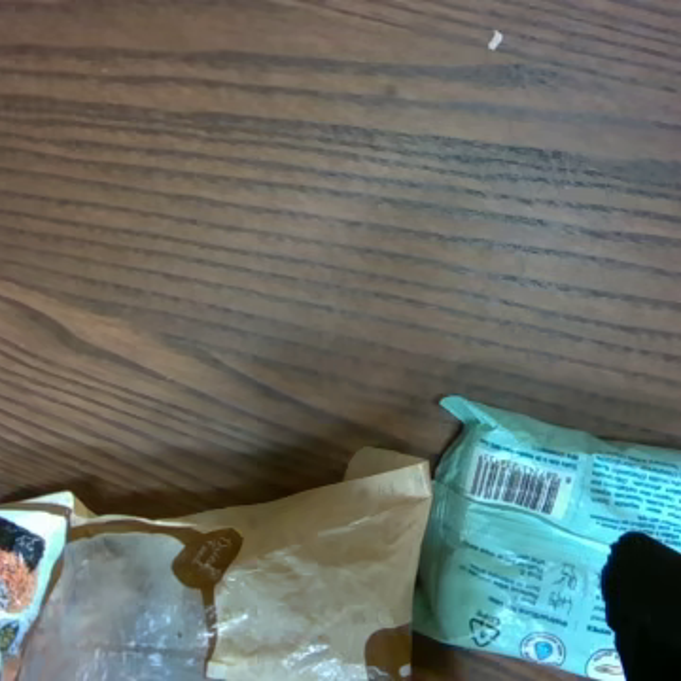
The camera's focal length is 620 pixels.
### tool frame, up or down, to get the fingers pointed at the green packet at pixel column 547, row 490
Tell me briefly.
The gripper should go down.

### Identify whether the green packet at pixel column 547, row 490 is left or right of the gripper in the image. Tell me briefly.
Looks like right.

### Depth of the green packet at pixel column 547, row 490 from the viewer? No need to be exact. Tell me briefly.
18 cm or so.

